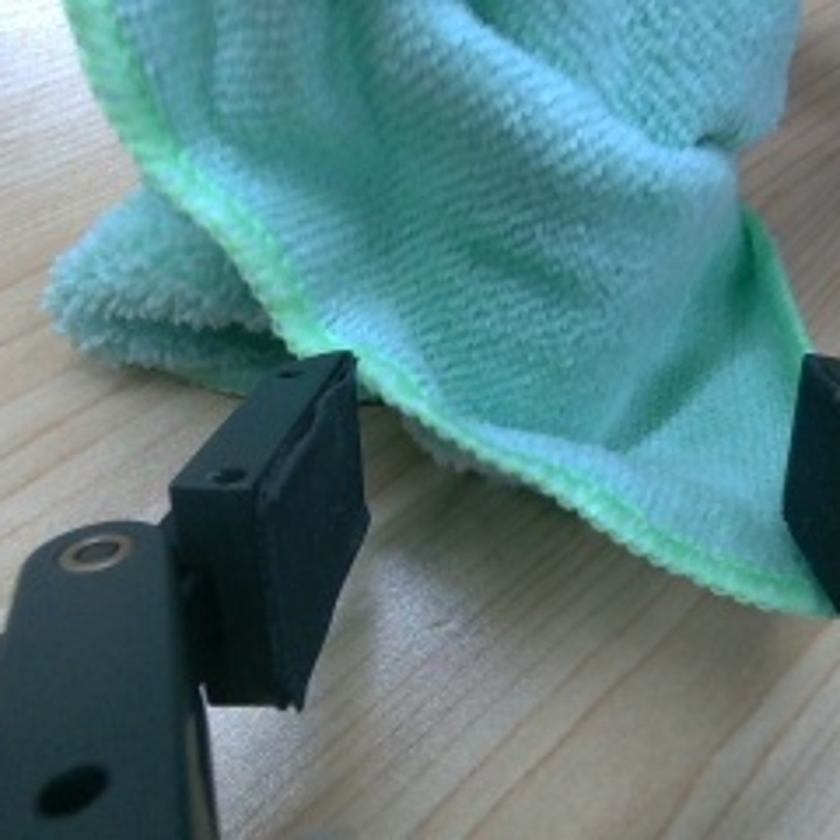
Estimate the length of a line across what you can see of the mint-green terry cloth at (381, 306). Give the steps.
Real span ≈ 12.9 cm
Opposite edges: (50, 306), (792, 306)
Apparent span = 792 − 50 = 742 px
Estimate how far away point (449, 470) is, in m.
0.132
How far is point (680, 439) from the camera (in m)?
0.127
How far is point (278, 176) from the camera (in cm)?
10.8
